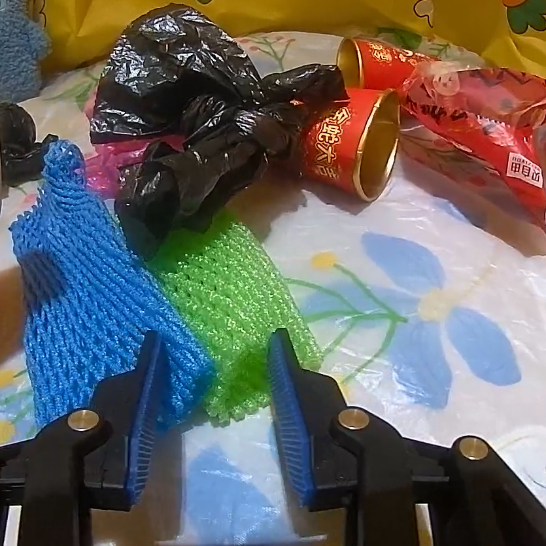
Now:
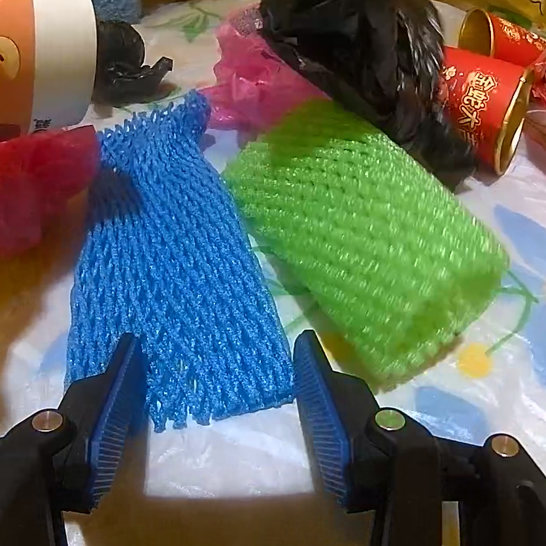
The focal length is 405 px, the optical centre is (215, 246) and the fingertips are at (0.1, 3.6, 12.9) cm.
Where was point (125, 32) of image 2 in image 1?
[13, 114]
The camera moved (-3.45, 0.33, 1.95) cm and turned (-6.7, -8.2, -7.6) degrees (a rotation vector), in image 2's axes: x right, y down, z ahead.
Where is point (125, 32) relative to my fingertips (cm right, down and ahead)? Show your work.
In image 1: (13, 114)
Lens distortion: too large to triangulate
Depth by eye ≈ 25.5 cm
Right of the camera ≈ -6.5 cm
Down from the camera ≈ -15.3 cm
Offset = (right, down, depth) - fingertips = (-6.5, -15.3, 25.5) - (0.1, 3.6, 12.9) = (-6.6, -18.9, 12.6) cm
Is that point where the fingertips would close? no
